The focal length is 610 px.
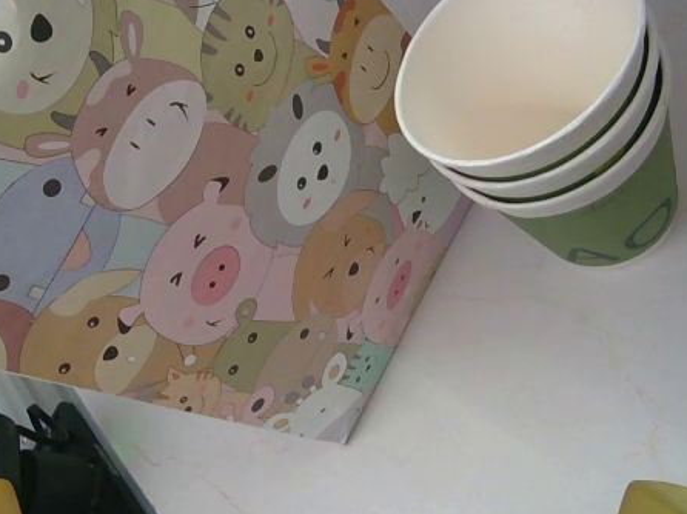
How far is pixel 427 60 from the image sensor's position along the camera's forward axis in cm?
24.8

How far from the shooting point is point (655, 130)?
0.717ft

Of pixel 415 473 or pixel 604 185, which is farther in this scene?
pixel 415 473

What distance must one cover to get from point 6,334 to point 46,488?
290 millimetres

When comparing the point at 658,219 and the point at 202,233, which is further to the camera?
the point at 658,219

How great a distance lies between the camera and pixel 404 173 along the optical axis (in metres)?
0.31

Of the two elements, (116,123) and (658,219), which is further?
(658,219)

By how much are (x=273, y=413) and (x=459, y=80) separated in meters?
0.18

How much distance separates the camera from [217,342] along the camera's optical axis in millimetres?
260

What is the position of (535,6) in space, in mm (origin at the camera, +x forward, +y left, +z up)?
(238, -72, 94)

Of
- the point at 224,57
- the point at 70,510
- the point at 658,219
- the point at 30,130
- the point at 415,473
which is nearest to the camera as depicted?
the point at 30,130

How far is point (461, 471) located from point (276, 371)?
0.12 metres

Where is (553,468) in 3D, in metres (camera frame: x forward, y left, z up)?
(0.293, -0.102, -0.103)

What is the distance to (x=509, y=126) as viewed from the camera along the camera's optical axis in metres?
0.27

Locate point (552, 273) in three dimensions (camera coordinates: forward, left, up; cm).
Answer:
(32.9, -11.1, -0.9)

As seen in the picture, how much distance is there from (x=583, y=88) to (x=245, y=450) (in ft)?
1.00

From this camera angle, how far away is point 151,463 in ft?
1.51

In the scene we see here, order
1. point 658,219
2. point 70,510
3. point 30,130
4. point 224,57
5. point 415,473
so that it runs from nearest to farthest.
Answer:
point 30,130, point 224,57, point 658,219, point 415,473, point 70,510

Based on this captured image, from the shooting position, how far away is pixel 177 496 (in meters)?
0.43

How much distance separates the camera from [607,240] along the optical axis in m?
0.27

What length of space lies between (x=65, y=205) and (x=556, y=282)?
245 mm

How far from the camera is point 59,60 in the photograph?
0.585ft

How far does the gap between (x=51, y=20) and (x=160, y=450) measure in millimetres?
366
